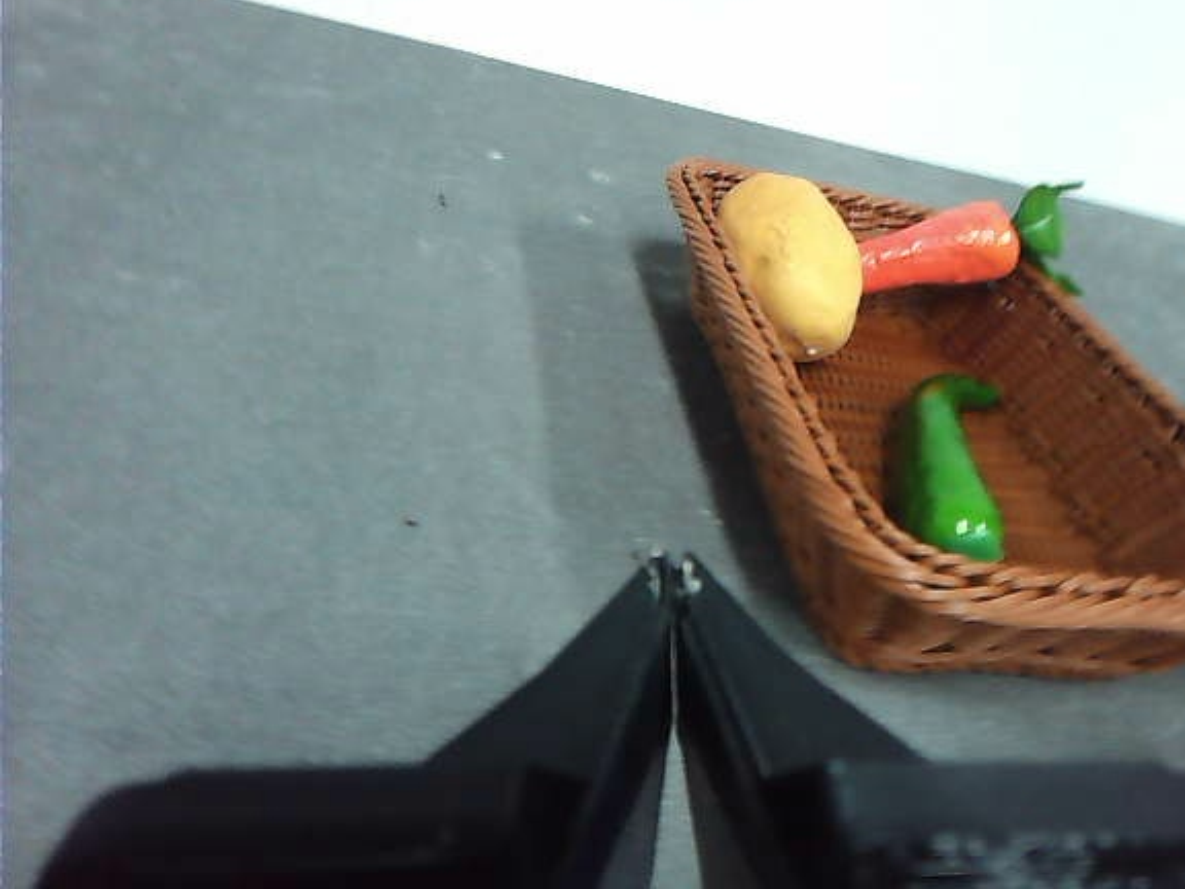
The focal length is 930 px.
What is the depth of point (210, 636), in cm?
23.7
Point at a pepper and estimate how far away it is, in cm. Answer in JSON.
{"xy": [945, 472], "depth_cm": 32.8}
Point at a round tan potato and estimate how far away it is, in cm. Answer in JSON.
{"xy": [793, 262], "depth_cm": 38.7}
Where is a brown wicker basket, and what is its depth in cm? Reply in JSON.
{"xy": [821, 519], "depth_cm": 25.5}
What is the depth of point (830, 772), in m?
0.06
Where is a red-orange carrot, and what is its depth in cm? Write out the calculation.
Position in the image: (941, 250)
Endpoints: (935, 214), (943, 284)
Size in pixels = √((943 − 935)² + (284 − 214)²) = 70 px
True size ≈ 3.5 cm
Distance from the camera = focal length × true size / size in pixels = 930 × 3.5 / 70 = 46.5 cm
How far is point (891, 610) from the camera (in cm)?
25.8
